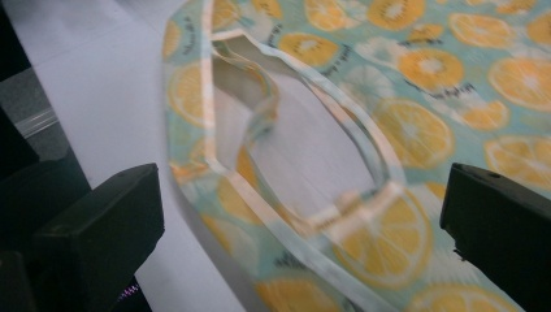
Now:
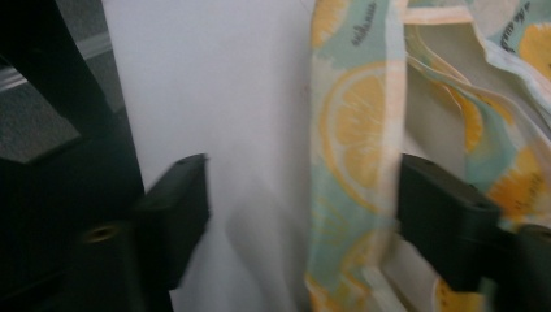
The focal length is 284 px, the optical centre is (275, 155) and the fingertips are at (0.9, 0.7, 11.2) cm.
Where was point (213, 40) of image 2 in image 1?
[115, 76]
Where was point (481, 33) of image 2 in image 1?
[255, 40]
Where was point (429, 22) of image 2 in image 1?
[225, 38]
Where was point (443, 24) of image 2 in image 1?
[231, 37]
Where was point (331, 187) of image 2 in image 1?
[177, 118]
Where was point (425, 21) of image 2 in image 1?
[222, 38]
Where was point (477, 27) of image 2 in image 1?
[251, 38]
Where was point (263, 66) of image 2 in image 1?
[148, 83]
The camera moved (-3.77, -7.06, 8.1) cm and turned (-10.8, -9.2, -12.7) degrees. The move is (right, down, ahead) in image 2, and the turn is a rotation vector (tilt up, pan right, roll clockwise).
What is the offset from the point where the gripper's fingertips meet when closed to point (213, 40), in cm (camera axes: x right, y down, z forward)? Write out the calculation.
Same point in image 1: (115, 76)
Lens distortion: small
Corrected for the turn = (115, 76) rotated by (10.8, 9.2, 12.7) degrees = (187, -7)
Shift in y = -7 − 40 = -47 px
Pixels from centre = -7 − 155 = -162 px
Depth = (focal length × move down − pixels from centre × move ahead) ÷ shift = (284 × (-7.06) − (-162) × 8.1) ÷ (-47) = (-2005.04 − (-1312.2)) ÷ (-47) = -692.84 ÷ (-47) = 14.7 cm
Right of the camera = (x − centre x) × depth ÷ focal length = (213 − 275) × 14.7 ÷ 284 = -3.2 cm
Down from the camera = (y − centre y) × depth ÷ focal length = (40 − 155) × 14.7 ÷ 284 = -6.0 cm
From the fingertips = (right, down, depth) − fingertips = (-3.2, -6.0, 14.7) − (0.9, 0.7, 11.2) = (-4.1, -6.7, 3.5) cm
Would closing now pinch that exact spot? no
